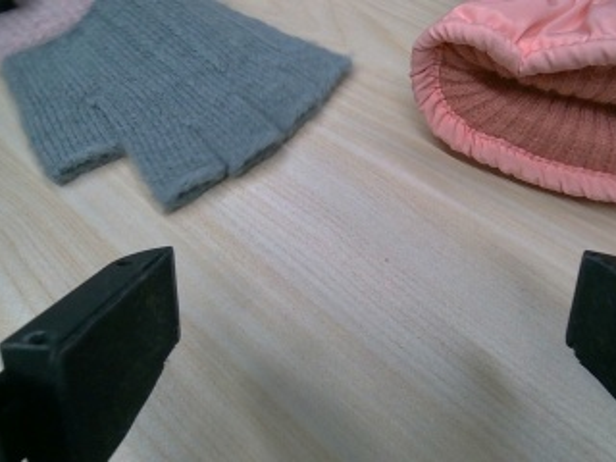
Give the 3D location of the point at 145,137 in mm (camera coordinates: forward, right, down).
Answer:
(157, -60, -34)

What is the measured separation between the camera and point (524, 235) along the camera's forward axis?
13.3cm

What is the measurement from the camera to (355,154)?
15.4 cm

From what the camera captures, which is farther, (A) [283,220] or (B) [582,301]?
(A) [283,220]

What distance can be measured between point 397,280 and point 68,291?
101 mm

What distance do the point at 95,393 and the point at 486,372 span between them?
96 mm

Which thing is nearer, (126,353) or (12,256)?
(126,353)

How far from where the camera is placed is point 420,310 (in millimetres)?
123

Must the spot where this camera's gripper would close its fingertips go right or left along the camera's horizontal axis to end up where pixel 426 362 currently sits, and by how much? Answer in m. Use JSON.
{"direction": "right", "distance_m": 0.018}

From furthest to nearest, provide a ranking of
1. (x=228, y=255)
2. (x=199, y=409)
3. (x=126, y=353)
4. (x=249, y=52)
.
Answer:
(x=249, y=52), (x=228, y=255), (x=199, y=409), (x=126, y=353)

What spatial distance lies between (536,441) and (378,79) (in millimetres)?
140

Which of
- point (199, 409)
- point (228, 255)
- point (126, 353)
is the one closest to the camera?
point (126, 353)

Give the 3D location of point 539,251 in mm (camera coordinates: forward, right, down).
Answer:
(130, 75, 6)

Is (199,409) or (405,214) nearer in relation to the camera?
(199,409)

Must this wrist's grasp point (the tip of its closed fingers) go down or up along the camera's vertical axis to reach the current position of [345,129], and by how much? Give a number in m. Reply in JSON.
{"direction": "up", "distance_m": 0.045}

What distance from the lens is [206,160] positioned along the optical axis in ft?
0.49

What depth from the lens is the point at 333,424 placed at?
10.9 cm

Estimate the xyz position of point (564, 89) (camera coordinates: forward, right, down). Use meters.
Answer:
(0.120, 0.077, -0.042)

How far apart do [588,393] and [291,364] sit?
3.19 inches

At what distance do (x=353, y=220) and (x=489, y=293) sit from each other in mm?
48

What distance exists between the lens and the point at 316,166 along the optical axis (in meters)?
0.15

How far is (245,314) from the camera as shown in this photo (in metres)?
0.12

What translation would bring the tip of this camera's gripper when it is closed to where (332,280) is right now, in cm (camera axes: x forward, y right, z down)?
(1.8, -0.7, 0.9)

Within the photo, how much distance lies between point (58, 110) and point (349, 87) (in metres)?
0.12

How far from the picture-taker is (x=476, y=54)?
12.6cm

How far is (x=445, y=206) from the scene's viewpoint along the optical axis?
0.461 ft

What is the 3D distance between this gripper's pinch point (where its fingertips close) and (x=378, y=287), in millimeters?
20
